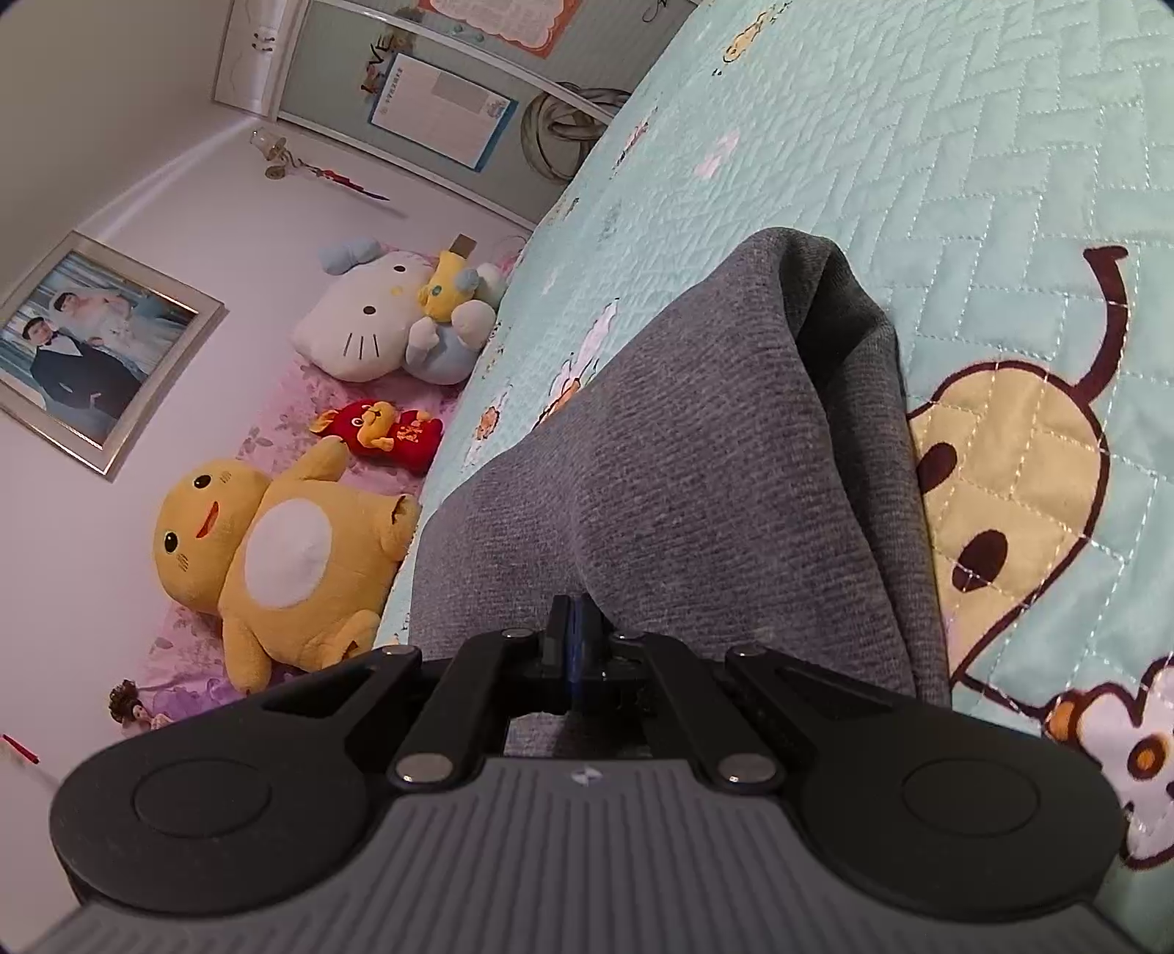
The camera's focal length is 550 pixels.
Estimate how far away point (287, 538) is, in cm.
96.6
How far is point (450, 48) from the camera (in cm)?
174.3
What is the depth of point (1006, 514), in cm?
7.9
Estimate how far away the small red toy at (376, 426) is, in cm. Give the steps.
Actual size ~ 15.5 cm
Edges: (366, 458), (385, 401)
Size in the image = sqrt((385 - 366)**2 + (458 - 401)**2) = 60 px
Depth = focal length * actual size / size in the image = 550 * 15.5 / 60 = 142.1 cm
